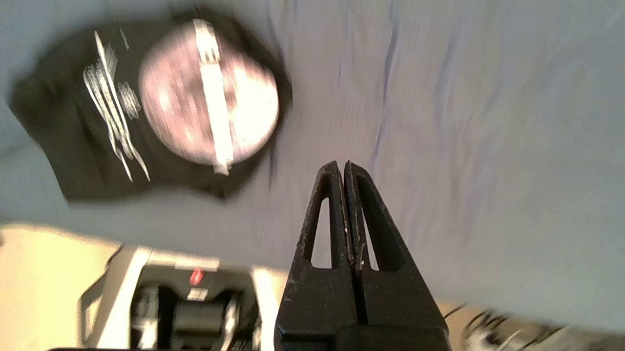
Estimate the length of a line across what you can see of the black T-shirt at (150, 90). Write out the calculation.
True size ≈ 17.7 cm
Edges: (149, 21), (153, 186)
Apparent size = √((153 - 149)² + (186 - 21)²) = 165 px
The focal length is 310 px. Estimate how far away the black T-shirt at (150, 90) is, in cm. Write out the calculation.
Depth = focal length × true size / apparent size = 310 × 17.7 / 165 = 33.3 cm
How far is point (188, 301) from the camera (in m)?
0.80
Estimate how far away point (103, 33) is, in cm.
33.5
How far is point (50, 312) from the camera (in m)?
1.02
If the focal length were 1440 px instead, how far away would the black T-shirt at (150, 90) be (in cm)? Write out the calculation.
Depth = focal length × true size / apparent size = 1440 × 17.7 / 165 = 154.5 cm
